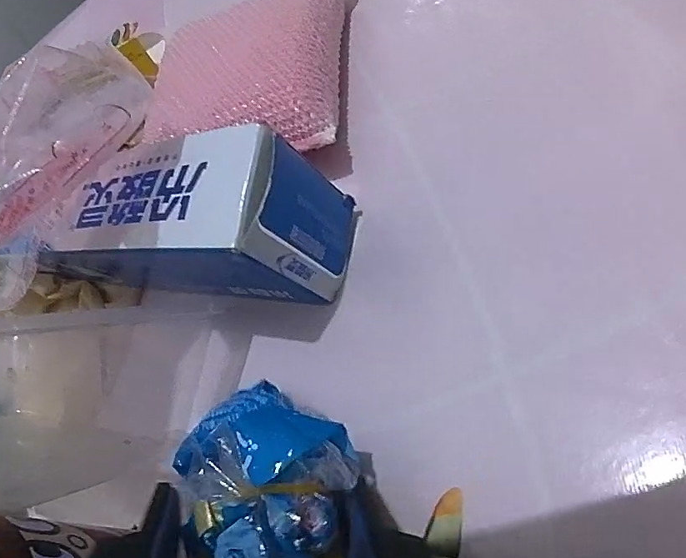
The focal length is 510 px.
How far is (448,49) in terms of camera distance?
0.531 ft

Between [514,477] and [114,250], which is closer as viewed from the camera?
[514,477]

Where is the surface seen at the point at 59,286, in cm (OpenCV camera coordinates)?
(-11.6, 0.0, 19.0)

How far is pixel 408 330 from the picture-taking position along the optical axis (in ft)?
0.42

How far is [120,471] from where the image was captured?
155 millimetres

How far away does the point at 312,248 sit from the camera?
0.13m

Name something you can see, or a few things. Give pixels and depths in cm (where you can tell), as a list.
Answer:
- pink glossy worktop (636, 171): 11.5 cm
- clear rectangular plastic tub (27, 405)

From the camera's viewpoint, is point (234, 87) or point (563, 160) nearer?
point (563, 160)

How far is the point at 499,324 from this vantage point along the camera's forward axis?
117mm

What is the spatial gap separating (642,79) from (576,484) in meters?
0.11

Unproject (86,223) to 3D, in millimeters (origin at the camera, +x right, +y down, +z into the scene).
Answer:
(-75, -19, 139)

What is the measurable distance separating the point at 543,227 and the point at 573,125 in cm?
3.4

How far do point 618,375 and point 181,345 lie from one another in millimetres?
133

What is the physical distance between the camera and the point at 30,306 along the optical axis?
0.645ft

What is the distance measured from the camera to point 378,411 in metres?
0.12

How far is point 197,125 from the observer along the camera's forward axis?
16.8cm

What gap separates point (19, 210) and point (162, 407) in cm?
8.1

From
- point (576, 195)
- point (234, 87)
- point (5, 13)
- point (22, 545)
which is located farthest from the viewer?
point (5, 13)
